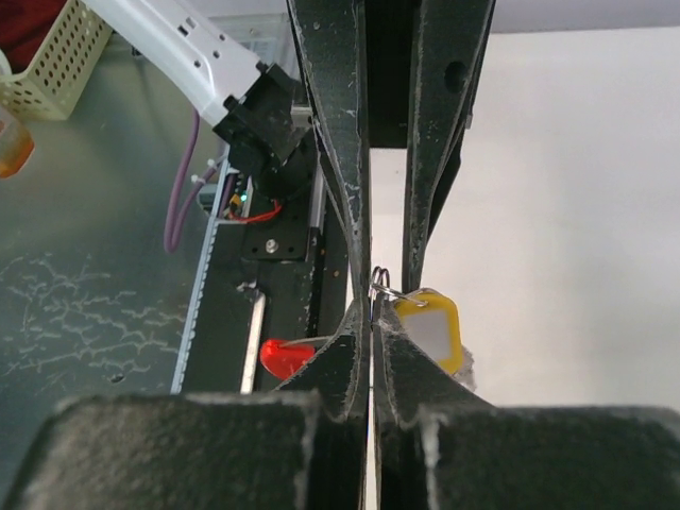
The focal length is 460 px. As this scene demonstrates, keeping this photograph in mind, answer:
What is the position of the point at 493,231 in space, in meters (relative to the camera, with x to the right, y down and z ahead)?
(0.165, -0.026, 0.479)

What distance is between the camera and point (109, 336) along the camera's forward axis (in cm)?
49.0

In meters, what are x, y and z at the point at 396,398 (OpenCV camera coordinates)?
(0.009, 0.023, 0.072)

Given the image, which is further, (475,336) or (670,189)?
(670,189)

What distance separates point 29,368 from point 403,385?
531mm

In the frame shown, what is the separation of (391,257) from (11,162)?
0.487m

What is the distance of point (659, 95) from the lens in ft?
1.718

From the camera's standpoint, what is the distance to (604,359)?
0.403 metres

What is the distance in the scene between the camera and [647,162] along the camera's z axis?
486 mm

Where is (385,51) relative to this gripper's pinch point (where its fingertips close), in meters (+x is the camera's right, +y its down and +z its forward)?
(0.005, -0.088, 0.009)

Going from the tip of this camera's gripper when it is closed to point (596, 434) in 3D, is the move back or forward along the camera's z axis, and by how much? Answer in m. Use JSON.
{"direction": "back", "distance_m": 0.119}

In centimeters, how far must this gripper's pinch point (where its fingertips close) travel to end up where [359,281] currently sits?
1.1

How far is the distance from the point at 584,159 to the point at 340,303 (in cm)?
32.1

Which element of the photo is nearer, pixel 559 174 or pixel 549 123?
pixel 559 174

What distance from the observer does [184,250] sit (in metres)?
0.525

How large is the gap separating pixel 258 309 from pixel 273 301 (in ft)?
0.056

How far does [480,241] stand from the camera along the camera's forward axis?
0.476 metres

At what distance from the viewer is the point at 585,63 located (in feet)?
1.849

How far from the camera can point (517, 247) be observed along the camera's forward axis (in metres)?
0.466

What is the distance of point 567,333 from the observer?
41.9 centimetres

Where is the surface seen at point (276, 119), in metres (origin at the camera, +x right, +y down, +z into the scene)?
(-0.056, -0.122, 0.420)

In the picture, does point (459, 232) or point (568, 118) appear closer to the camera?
point (459, 232)

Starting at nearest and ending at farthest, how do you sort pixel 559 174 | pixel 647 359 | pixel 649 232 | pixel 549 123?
pixel 647 359 → pixel 649 232 → pixel 559 174 → pixel 549 123

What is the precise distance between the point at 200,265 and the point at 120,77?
0.348 m

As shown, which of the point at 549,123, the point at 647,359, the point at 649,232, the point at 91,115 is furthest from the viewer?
the point at 91,115

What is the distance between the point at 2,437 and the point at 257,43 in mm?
561

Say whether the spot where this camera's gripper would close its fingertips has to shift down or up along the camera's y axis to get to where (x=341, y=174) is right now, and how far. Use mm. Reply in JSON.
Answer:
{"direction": "up", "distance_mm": 43}
